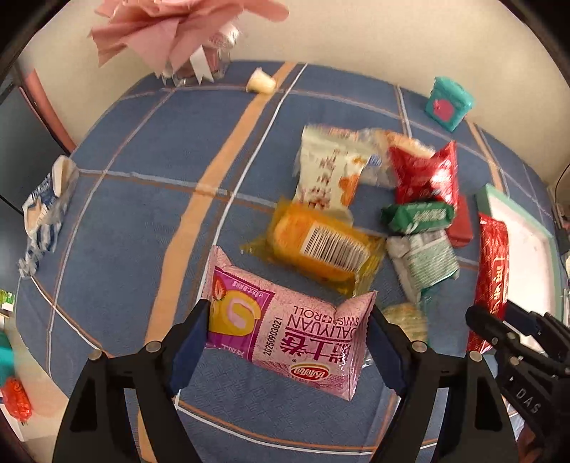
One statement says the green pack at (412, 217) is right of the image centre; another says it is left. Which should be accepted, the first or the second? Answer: the first
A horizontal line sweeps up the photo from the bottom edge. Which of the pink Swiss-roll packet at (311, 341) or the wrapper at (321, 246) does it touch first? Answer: the pink Swiss-roll packet
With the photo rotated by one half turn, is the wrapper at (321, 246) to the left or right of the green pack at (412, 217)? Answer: right
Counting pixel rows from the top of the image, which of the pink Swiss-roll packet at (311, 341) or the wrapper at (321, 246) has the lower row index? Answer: the wrapper
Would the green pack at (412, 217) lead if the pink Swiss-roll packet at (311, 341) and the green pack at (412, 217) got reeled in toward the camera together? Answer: no
